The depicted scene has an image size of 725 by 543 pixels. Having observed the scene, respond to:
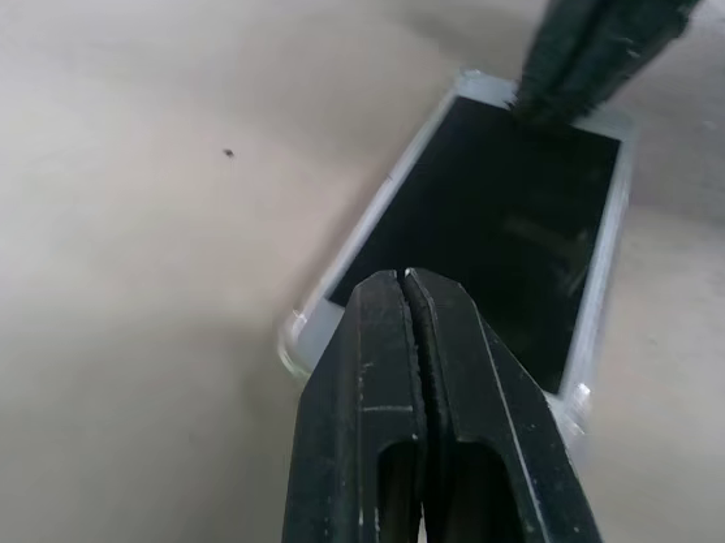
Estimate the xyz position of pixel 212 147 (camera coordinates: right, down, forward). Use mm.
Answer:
(-40, -33, 137)

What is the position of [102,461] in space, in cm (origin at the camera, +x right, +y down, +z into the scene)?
(-4.5, 3.3, 8.8)

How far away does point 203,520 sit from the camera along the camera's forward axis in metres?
0.084

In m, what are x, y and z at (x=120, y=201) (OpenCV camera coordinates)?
(-0.059, -0.017, 0.122)

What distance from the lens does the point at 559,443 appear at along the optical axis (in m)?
0.059

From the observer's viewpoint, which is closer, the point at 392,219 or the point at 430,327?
the point at 430,327

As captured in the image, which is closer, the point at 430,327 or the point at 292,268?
the point at 430,327

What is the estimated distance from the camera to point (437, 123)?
0.156 metres

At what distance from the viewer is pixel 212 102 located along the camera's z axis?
0.147 meters

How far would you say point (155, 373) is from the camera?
99 millimetres

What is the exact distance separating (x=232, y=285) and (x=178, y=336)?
1.6 cm

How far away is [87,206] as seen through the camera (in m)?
0.120

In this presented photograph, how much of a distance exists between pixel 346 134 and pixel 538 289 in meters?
0.069

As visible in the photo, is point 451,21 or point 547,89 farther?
point 451,21

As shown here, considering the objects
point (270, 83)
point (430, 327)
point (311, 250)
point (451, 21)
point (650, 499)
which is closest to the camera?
point (430, 327)

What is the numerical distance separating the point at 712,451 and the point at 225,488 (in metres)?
0.100

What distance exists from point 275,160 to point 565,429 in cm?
9.6

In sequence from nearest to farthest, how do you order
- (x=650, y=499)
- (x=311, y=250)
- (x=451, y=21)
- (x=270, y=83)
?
(x=650, y=499)
(x=311, y=250)
(x=270, y=83)
(x=451, y=21)

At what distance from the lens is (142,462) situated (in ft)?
0.291

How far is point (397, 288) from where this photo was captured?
9.4 cm

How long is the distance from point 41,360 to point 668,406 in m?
0.131

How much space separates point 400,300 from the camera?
0.085m

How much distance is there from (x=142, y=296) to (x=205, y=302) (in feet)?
0.043
